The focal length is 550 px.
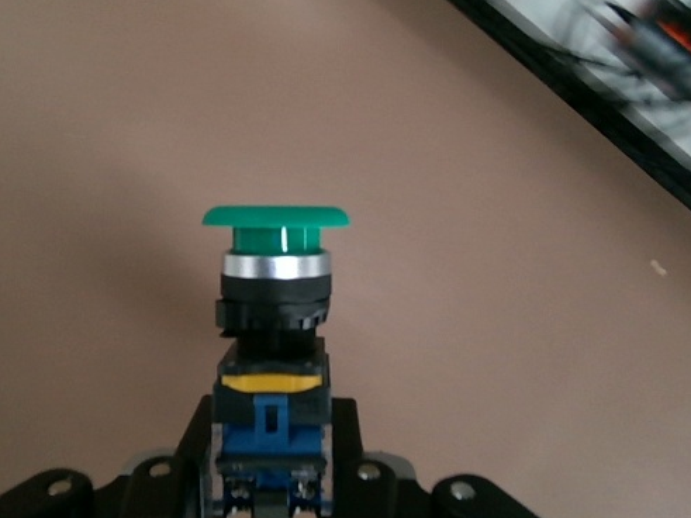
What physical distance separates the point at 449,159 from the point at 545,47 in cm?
11.9

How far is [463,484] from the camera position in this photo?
0.368 ft

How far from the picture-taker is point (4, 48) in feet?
1.258

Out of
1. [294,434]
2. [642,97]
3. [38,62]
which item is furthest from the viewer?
[642,97]

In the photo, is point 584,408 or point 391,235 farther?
point 584,408

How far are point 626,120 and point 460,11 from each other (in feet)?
0.537

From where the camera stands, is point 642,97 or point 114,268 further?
point 642,97

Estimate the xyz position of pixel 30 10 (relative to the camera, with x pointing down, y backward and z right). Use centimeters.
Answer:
(-18.6, -38.6, -23.7)

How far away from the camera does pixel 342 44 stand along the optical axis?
0.425 metres

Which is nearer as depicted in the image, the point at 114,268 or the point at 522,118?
the point at 114,268

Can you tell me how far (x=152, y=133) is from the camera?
403mm

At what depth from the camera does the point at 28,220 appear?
39.1cm

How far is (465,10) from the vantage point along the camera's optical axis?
17.20 inches

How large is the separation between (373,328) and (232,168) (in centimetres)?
16.7

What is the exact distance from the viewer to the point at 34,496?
106 millimetres

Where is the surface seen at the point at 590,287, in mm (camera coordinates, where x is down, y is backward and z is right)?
(24, -464, 203)

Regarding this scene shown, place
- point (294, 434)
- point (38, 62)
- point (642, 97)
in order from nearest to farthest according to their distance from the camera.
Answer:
point (294, 434)
point (38, 62)
point (642, 97)

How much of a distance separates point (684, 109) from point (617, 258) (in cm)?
12.8

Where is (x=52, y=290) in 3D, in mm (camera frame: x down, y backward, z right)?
(24, -396, -219)

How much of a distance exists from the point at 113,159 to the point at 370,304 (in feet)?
0.746

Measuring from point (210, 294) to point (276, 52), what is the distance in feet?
0.640

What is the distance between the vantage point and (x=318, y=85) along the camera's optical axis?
423 millimetres

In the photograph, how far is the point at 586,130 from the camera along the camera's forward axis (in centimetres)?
46.0
